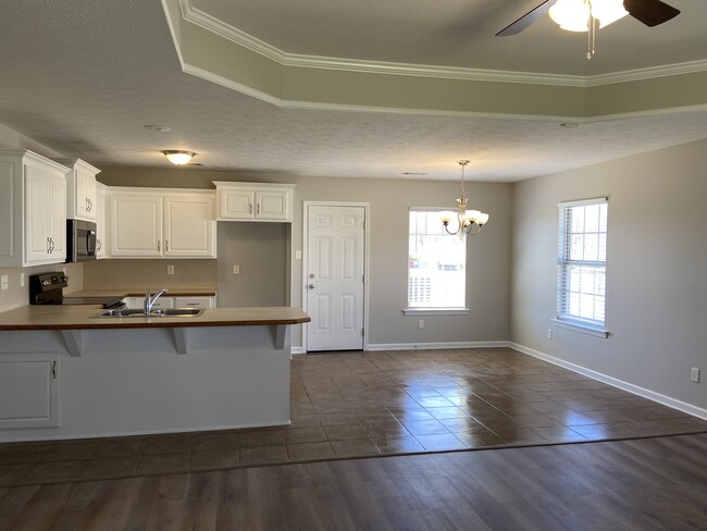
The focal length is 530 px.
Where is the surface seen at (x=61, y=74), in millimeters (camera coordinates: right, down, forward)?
(-1578, -1031, 2881)

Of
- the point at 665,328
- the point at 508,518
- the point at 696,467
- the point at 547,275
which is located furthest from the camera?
the point at 547,275

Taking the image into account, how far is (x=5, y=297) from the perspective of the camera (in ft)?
13.7

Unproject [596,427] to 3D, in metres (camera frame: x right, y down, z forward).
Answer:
(1.88, 1.25, 4.13)

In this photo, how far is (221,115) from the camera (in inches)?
147

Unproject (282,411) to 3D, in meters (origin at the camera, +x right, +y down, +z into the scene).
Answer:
(-0.55, 1.13, 4.10)

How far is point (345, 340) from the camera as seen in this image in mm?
6941

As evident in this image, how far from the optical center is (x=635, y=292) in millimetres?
5102

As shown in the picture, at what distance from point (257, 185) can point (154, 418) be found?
123 inches

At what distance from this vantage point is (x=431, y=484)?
3.10 meters

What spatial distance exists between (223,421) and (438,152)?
3.02m

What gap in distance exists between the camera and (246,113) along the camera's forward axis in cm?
367

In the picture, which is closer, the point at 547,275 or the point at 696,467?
the point at 696,467

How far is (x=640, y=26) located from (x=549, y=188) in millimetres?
3693

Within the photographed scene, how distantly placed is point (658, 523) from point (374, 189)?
499 cm

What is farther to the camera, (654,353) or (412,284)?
(412,284)

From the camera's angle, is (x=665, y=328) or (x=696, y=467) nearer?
(x=696, y=467)

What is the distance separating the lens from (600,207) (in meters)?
5.67

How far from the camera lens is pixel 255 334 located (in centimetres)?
404

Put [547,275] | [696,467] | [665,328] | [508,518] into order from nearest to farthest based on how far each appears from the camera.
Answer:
[508,518], [696,467], [665,328], [547,275]

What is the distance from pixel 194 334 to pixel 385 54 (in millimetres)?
2368

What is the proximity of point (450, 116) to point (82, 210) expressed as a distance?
3504mm

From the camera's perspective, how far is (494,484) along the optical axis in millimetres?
3109
